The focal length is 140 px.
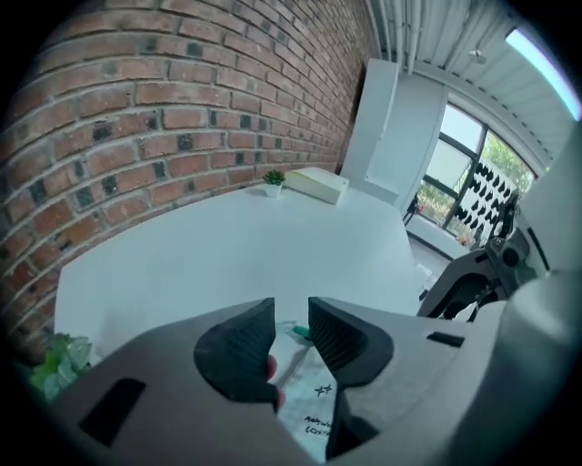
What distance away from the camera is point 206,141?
301 millimetres

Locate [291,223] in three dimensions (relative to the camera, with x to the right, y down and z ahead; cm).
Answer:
(-0.1, -2.3, 35.6)

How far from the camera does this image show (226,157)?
14.93 inches

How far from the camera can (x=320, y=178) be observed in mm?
542

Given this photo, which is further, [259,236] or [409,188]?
[409,188]

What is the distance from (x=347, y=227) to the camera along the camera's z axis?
0.39m

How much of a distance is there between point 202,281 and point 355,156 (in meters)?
1.44

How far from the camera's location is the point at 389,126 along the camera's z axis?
1565mm

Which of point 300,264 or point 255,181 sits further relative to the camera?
point 255,181

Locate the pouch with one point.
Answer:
(313, 400)

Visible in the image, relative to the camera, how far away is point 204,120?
26.2 centimetres

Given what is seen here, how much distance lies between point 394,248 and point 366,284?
201 millimetres

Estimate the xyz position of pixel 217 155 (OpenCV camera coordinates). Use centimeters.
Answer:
(-22.1, -23.1, 35.0)

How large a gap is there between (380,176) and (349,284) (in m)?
2.51

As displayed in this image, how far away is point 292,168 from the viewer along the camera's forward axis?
2.310 ft

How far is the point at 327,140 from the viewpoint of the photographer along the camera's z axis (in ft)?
2.91

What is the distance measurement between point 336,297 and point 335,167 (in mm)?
1360
